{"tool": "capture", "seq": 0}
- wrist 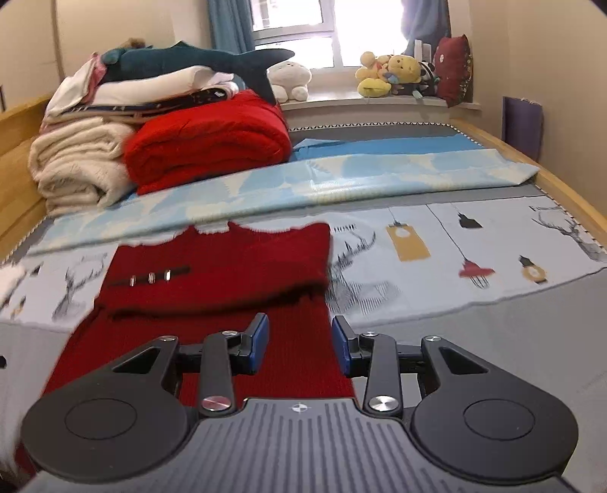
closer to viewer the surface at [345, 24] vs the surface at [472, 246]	The surface at [472, 246].
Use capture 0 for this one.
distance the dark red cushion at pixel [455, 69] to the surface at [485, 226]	106.2 centimetres.
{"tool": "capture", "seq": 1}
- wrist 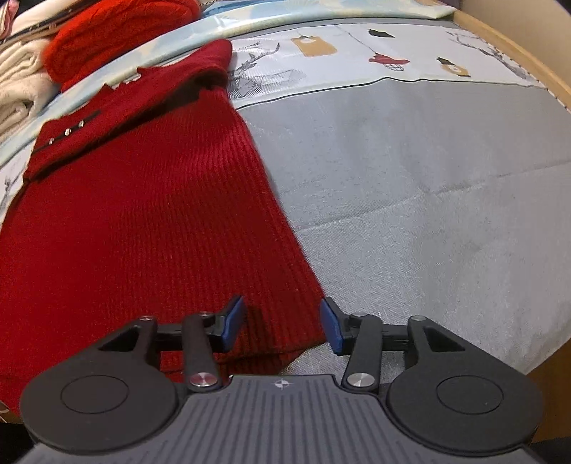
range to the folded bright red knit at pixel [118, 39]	54.1 centimetres.
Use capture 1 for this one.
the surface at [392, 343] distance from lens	8.3 centimetres.
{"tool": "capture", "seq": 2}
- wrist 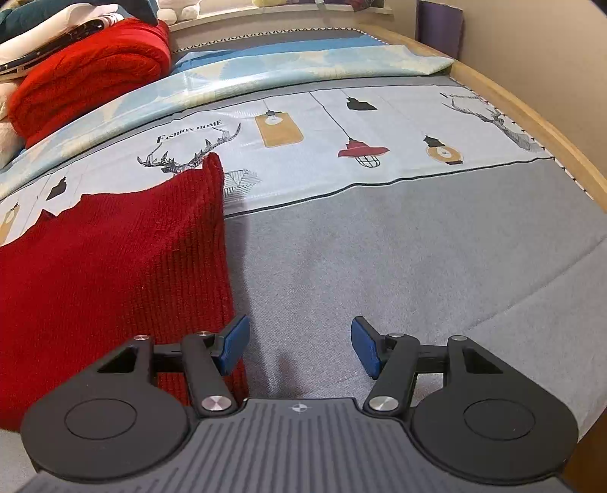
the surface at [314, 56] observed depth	66.4 centimetres.
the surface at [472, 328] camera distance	21.6 centimetres.
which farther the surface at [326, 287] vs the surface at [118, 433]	The surface at [326, 287].
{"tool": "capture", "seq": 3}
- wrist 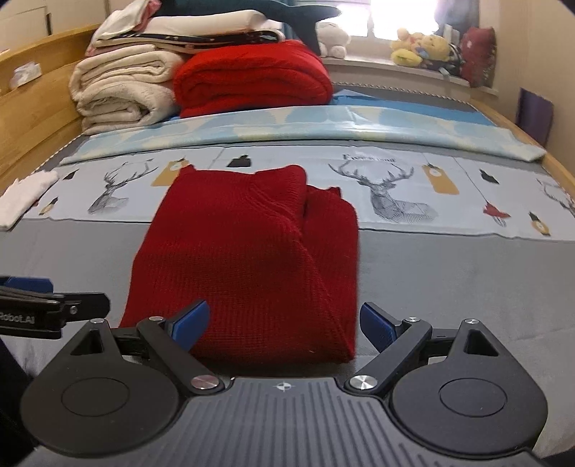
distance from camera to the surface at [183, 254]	25.1 centimetres.
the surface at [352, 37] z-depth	121.2 centimetres.
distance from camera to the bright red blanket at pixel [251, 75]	76.1 centimetres.
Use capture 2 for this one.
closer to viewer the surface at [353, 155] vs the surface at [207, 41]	The surface at [353, 155].
